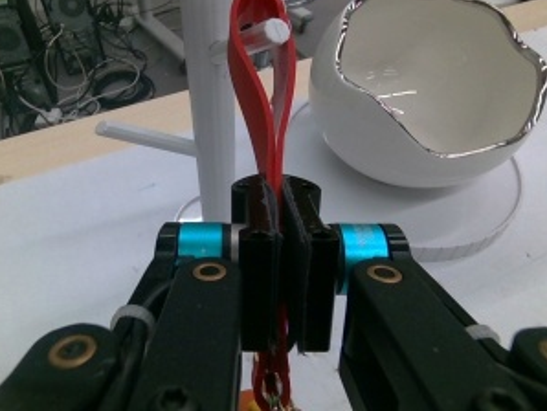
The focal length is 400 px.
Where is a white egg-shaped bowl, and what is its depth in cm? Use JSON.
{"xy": [434, 90], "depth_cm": 28.6}
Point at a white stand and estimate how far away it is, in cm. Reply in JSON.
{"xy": [212, 90], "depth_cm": 16.1}
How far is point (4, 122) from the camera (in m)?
1.361
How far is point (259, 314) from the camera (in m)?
0.082
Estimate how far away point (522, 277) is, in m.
0.239
